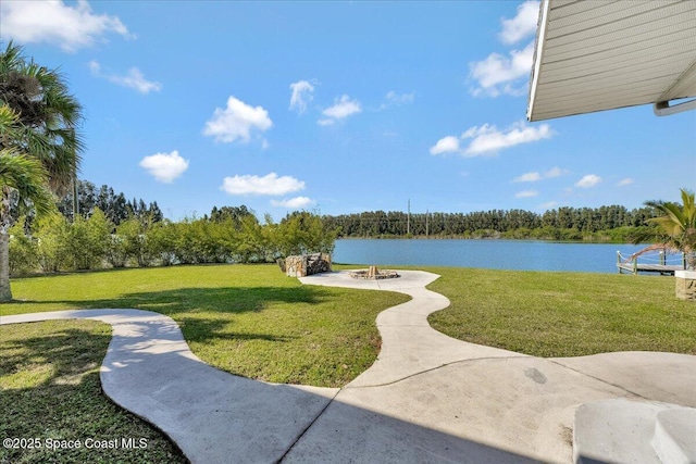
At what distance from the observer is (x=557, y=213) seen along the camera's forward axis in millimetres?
58281

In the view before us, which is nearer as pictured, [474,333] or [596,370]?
[596,370]

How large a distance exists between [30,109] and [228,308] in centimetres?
623

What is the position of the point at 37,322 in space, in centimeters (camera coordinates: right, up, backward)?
(-523, -152, -512)

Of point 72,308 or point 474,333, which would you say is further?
point 72,308

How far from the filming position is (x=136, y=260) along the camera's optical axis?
627 inches

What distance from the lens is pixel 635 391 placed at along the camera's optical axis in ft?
8.41

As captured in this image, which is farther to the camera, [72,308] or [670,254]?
[670,254]

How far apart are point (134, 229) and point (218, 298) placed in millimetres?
11558

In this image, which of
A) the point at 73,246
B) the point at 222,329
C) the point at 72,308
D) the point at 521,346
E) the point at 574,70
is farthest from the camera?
the point at 73,246

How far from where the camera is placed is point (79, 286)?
363 inches

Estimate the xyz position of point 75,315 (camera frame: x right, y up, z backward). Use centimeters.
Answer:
(-497, -153, -554)

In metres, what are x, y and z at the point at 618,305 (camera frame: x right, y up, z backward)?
(5.26, -1.44, -5.91)

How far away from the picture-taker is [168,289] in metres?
8.45

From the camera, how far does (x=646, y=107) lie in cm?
294

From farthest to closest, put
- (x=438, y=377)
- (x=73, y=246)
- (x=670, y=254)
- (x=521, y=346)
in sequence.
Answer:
(x=670, y=254), (x=73, y=246), (x=521, y=346), (x=438, y=377)

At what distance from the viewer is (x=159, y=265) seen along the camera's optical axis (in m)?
16.4

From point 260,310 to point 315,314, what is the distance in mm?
1161

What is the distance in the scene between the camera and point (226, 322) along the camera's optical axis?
490 centimetres

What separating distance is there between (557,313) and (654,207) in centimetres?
886

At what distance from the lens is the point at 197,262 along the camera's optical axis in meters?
17.5

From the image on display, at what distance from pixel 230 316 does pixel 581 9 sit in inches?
219

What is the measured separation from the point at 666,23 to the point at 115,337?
20.2 ft
